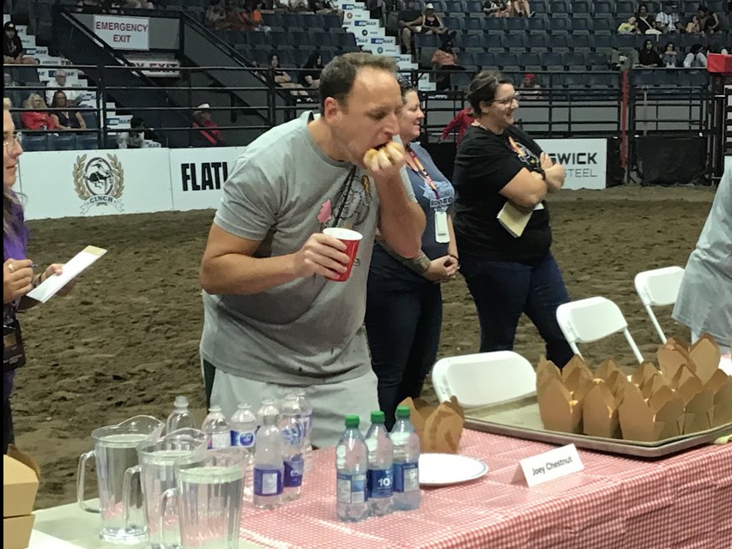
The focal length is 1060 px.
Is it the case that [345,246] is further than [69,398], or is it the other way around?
[69,398]

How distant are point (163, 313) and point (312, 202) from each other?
16.2 ft

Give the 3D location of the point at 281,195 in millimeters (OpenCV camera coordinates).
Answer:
(-213, -199, 2659)

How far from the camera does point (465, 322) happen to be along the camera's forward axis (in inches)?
288

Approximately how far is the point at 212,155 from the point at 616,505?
10703mm

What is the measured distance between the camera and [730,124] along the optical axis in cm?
1633

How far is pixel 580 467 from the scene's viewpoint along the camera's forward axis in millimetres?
2432

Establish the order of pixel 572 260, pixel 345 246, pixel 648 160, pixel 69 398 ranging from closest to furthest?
1. pixel 345 246
2. pixel 69 398
3. pixel 572 260
4. pixel 648 160

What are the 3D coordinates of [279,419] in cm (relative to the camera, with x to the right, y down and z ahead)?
(-18, 31, 226)

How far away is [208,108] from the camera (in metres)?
13.2

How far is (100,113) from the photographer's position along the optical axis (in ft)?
43.7

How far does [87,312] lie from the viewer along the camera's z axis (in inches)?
294

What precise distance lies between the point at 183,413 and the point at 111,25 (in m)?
16.8

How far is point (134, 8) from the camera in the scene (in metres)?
18.5

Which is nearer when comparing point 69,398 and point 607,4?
point 69,398

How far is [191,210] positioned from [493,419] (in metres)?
9.84

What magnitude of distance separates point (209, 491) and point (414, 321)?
2.32 meters

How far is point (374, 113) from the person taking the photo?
8.35 ft

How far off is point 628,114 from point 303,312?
48.6 feet

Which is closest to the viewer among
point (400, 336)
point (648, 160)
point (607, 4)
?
point (400, 336)

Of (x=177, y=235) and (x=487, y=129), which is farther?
(x=177, y=235)

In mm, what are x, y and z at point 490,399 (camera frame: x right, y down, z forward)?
(389, 390, 3308)

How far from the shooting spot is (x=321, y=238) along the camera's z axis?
2399mm
